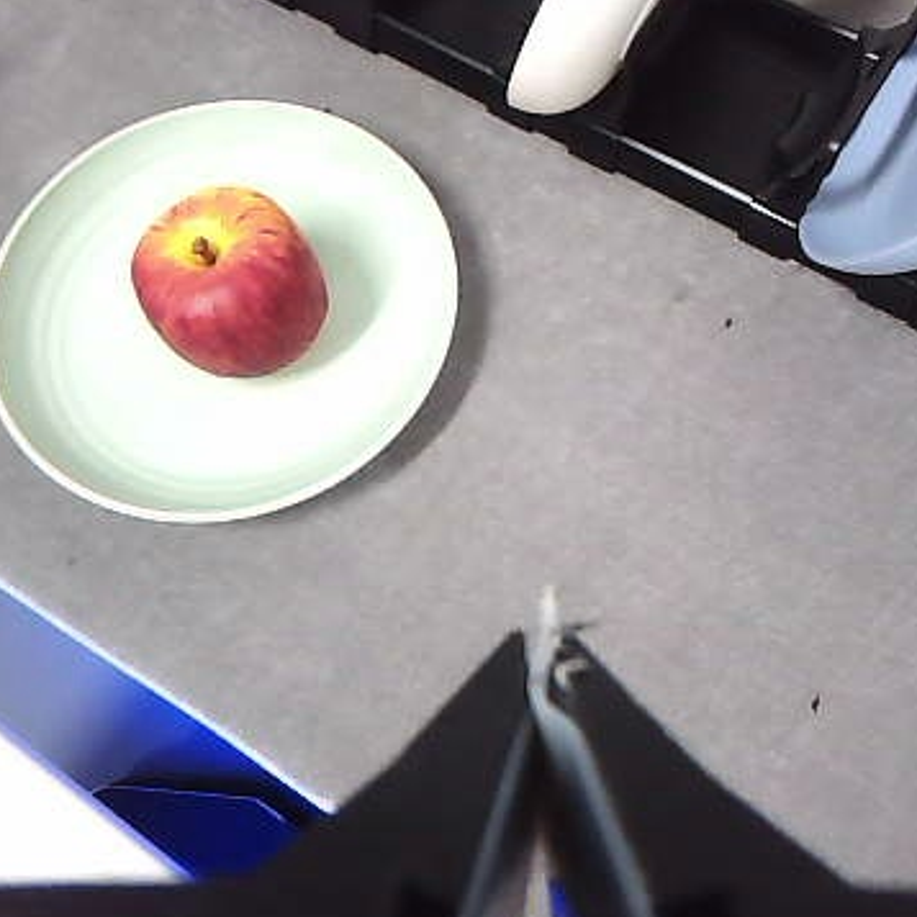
the apple width across: 6.8 centimeters
range to the green plate: 48.8 centimeters
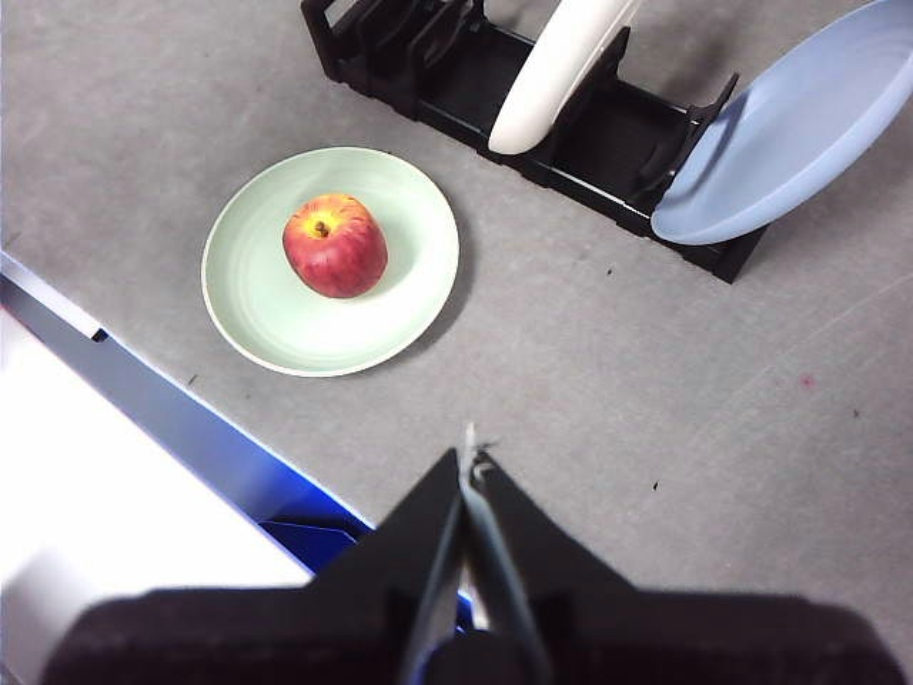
the plate width across: 19.9 centimeters
range to the apple: 44.7 centimeters
